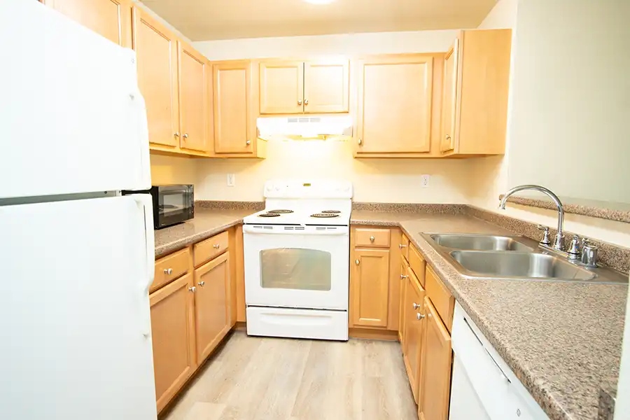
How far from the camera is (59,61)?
761 mm

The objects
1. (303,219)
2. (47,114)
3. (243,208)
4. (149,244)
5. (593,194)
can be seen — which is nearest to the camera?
(47,114)

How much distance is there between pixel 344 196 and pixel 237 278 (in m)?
1.14

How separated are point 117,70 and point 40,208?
466mm

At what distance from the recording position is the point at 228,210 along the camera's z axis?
9.77 ft

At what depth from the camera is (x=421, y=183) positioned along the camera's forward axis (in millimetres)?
2811

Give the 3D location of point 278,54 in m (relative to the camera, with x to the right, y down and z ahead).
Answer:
(-0.32, -1.36, 2.82)

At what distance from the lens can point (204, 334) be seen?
1.98 meters

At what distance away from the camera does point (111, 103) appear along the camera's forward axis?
36.1 inches

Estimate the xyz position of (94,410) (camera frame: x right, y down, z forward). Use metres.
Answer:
(-0.61, 0.56, 0.89)

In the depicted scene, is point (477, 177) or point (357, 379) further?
point (477, 177)

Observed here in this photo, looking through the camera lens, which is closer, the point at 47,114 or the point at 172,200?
the point at 47,114

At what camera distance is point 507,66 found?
1967 mm

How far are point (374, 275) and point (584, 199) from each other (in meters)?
1.30

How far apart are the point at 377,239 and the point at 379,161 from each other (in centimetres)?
83

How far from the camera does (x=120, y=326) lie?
980mm

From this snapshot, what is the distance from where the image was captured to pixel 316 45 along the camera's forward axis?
2783 millimetres

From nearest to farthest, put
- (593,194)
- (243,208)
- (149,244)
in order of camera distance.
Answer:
(149,244) < (593,194) < (243,208)

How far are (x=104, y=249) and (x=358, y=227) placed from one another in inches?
66.5

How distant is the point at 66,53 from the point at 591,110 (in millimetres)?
2299

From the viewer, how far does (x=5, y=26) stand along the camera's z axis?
648 millimetres

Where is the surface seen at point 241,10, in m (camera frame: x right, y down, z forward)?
(-0.53, -1.45, 2.32)

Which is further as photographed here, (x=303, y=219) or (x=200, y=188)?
(x=200, y=188)
